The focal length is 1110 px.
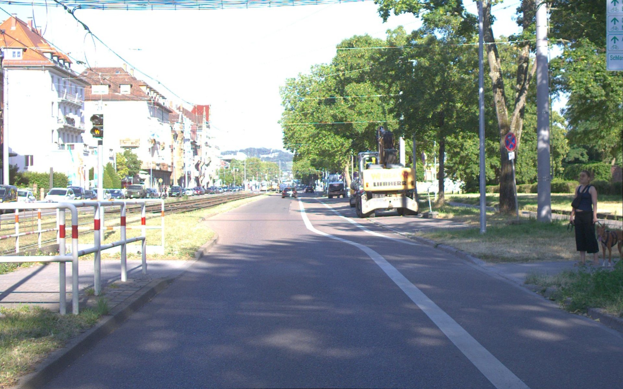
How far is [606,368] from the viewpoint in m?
9.39

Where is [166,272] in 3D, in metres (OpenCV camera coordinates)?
(-2.32, 1.32, 18.11)

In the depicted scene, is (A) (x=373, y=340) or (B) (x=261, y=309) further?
(B) (x=261, y=309)

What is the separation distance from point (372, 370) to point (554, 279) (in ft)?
26.1

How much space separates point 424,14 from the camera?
143ft

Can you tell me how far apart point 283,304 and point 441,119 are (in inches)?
1796

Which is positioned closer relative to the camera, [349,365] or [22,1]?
[349,365]

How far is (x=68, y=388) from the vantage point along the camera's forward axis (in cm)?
820

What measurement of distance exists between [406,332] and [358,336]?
68cm

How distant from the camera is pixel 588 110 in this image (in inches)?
1930

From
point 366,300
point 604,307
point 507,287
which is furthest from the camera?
point 507,287

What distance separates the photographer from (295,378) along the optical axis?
28.4 ft

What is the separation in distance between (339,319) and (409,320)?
791mm

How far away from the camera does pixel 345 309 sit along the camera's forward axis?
13552 millimetres

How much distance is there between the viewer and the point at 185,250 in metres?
22.2

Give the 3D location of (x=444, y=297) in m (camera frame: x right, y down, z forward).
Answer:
(1.84, 1.45, 15.17)

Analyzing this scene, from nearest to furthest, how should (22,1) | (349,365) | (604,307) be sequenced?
1. (349,365)
2. (604,307)
3. (22,1)

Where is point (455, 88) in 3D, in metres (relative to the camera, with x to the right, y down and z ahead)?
(7.86, -5.50, 59.84)

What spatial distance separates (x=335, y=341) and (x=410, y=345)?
74 centimetres

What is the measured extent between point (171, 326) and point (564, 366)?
14.3ft

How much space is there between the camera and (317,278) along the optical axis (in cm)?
1765

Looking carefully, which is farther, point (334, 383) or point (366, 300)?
point (366, 300)

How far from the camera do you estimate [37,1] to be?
108 ft
